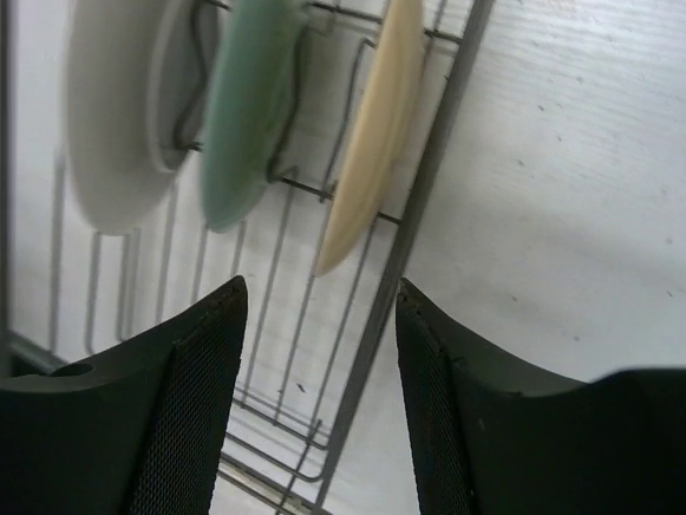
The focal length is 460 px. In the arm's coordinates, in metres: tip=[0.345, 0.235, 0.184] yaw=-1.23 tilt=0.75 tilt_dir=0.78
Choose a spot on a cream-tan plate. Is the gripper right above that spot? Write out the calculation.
Cream-tan plate: at (379, 131)
Spot straight below the gripper: (425, 211)
Error right in the picture: about 0.002 m
Error up in the picture: about 0.050 m
Picture right, in the arm's axes = (cos(yaw), sin(yaw)) = (cos(-1.23), sin(-1.23)) = (0.334, -0.942)
Picture up, in the arm's axes = (-sin(yaw), cos(yaw)) = (0.942, 0.334)
Move = error right * picture right + error up * picture up = 0.002 * (0.334, -0.942) + 0.050 * (0.942, 0.334) = (0.048, 0.015) m
New position = tip + move = (0.345, 0.235) + (0.048, 0.015) = (0.393, 0.250) m
Distance to move = sqrt(0.048^2 + 0.015^2) = 0.050 m
Lined up (within 0.02 m)? 0.050 >= 0.02, so no
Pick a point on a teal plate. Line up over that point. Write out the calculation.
Teal plate: at (253, 89)
Spot straight below the gripper: (425, 211)
Error right in the picture: about -0.066 m
Error up in the picture: about 0.070 m
Picture right, in the arm's axes = (cos(yaw), sin(yaw)) = (cos(-1.23), sin(-1.23)) = (0.334, -0.942)
Picture up, in the arm's axes = (-sin(yaw), cos(yaw)) = (0.942, 0.334)
Move = error right * picture right + error up * picture up = -0.066 * (0.334, -0.942) + 0.070 * (0.942, 0.334) = (0.044, 0.086) m
New position = tip + move = (0.345, 0.235) + (0.044, 0.086) = (0.389, 0.321) m
Distance to move = sqrt(0.044^2 + 0.086^2) = 0.097 m
Already lined up (within 0.02 m)? 0.097 >= 0.02, so no
